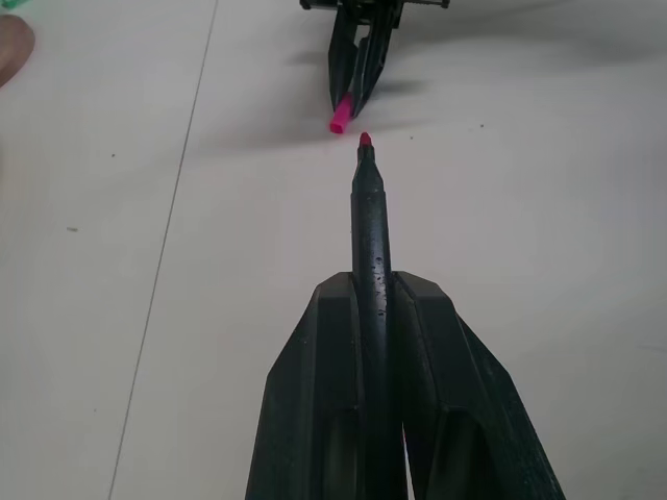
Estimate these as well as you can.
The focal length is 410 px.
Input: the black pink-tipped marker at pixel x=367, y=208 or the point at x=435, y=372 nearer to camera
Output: The point at x=435, y=372
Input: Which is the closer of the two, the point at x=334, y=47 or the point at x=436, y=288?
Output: The point at x=436, y=288
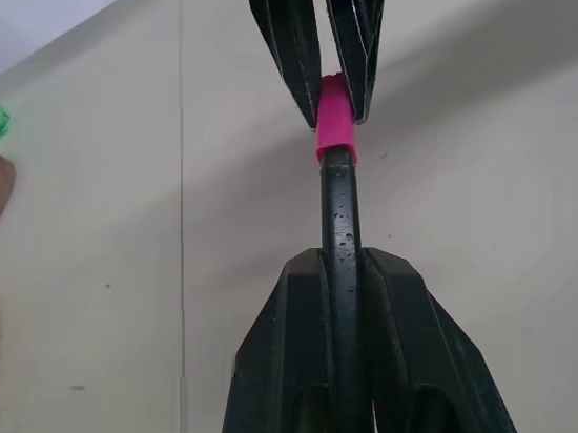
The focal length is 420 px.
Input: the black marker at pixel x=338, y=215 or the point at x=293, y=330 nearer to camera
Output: The point at x=293, y=330
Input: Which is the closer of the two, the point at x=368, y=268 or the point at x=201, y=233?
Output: The point at x=368, y=268
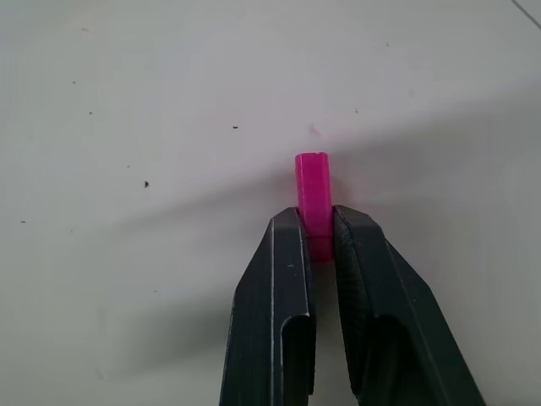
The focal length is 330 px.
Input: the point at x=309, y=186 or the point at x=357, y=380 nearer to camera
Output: The point at x=357, y=380
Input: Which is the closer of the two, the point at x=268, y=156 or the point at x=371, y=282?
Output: The point at x=371, y=282
